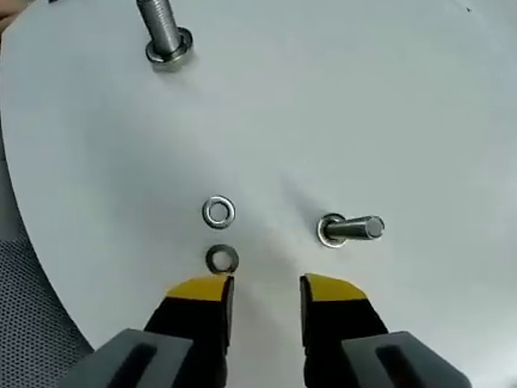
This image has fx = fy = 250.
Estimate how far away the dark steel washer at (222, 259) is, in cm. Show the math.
Physical size: about 2.0 cm
Opposite edges: (205, 259), (238, 259)
Size in the image = 238 - 205 = 33 px
Depth = focal length * physical size / size in the image = 250 * 2.0 / 33 = 15.2 cm
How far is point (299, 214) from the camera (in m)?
0.153
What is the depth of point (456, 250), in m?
0.145
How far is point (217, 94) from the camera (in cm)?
17.4
